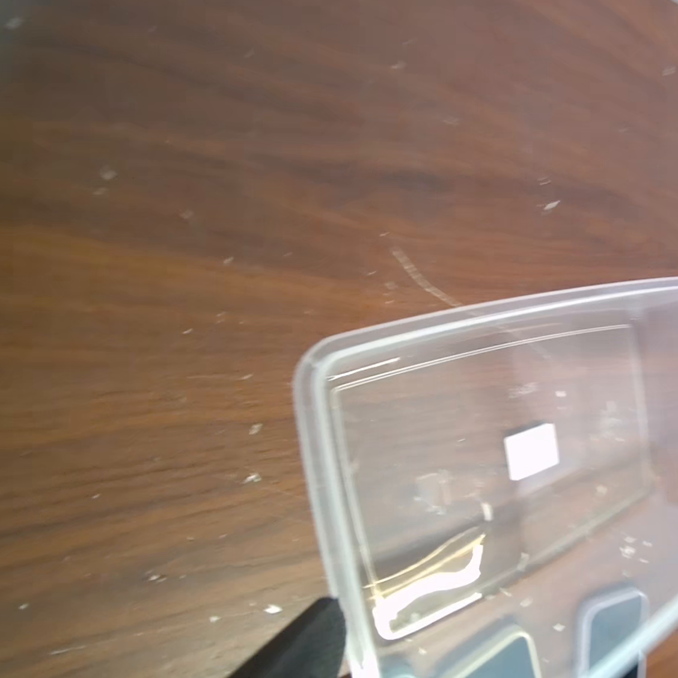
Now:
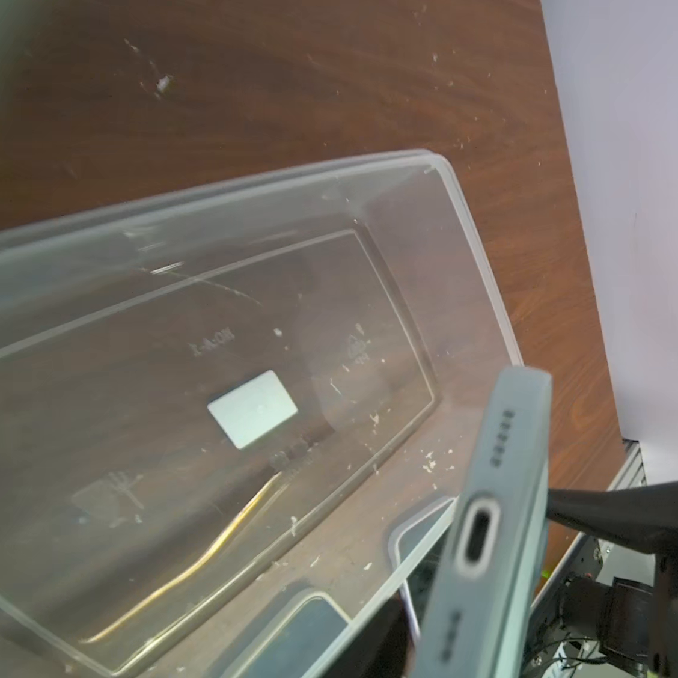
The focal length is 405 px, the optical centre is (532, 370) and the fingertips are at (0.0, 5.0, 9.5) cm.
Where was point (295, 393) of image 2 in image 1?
[559, 447]
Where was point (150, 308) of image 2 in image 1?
[497, 355]
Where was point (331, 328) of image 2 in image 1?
[593, 400]
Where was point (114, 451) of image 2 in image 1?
[448, 453]
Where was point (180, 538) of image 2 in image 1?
[458, 537]
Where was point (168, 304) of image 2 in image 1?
[507, 355]
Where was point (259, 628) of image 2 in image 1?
[477, 643]
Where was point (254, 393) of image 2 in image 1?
[534, 438]
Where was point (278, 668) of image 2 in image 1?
out of view
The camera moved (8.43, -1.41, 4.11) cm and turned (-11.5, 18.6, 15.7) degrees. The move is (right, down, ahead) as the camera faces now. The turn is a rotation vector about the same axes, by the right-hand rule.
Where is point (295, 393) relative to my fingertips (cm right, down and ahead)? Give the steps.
Same point in image 1: (559, 447)
Lens distortion: small
Without the rotation = (559, 447) rotated by (11.5, -18.6, -15.7) degrees = (436, 374)
Parallax in x = 436 - 295 = 141 px
Pixels from centre = 436 - 532 = -96 px
Depth = (focal length * move right - pixels from centre * move ahead) / parallax = (405 * 8.43 - (-96) * 4.11) / 141 = (3414.15 - (-394.56)) / 141 = 3808.71 / 141 = 27.0 cm
Right of the camera = (x - centre x) * depth / focal length = (295 - 532) * 27.0 / 405 = -15.8 cm
Down from the camera = (y - centre y) * depth / focal length = (393 - 370) * 27.0 / 405 = 1.5 cm
From the fingertips = (right, down, depth) - fingertips = (-15.8, 1.5, 27.0) - (0.0, 5.0, 9.5) = (-15.8, -3.5, 17.5) cm
Is that point where the fingertips would close? no
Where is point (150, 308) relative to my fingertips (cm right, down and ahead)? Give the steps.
Same point in image 1: (497, 355)
Lens distortion: small
Without the rotation = (497, 355) rotated by (11.5, -18.6, -15.7) degrees = (339, 298)
Parallax in x = 339 - 150 = 189 px
Pixels from centre = 339 - 532 = -193 px
Depth = (focal length * move right - pixels from centre * move ahead) / parallax = (405 * 8.43 - (-193) * 4.11) / 189 = (3414.15 - (-793.23)) / 189 = 4207.38 / 189 = 22.3 cm
Right of the camera: about -21.1 cm
Down from the camera: about -3.2 cm
From the fingertips = (right, down, depth) - fingertips = (-21.1, -3.2, 22.3) - (0.0, 5.0, 9.5) = (-21.1, -8.2, 12.8) cm
Is that point where the fingertips would close? no
